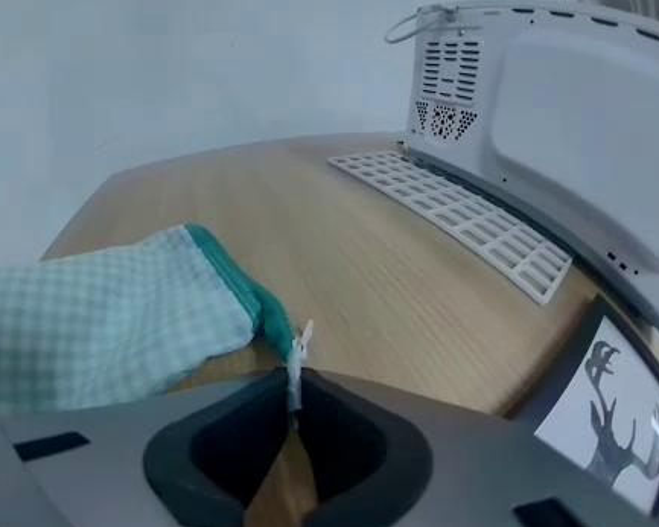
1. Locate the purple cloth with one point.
No purple cloth in view, so I can't say.
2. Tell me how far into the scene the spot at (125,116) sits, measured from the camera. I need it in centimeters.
40.3 cm.
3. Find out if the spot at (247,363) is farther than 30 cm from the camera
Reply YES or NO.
NO.
